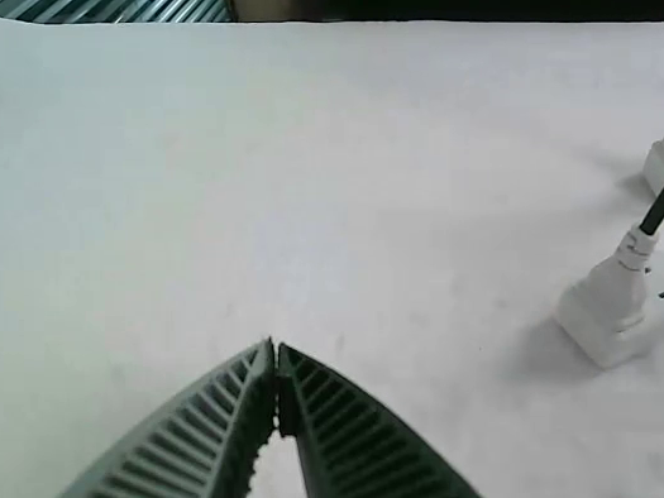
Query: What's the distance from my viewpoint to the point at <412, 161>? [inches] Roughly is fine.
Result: 10
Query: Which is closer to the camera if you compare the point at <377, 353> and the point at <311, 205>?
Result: point at <377, 353>
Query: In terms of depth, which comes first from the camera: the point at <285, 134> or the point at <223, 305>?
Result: point at <223, 305>
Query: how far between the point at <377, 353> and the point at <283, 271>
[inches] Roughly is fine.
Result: 2
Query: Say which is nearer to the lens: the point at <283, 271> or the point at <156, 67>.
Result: point at <283, 271>
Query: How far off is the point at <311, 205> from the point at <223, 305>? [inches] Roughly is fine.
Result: 2
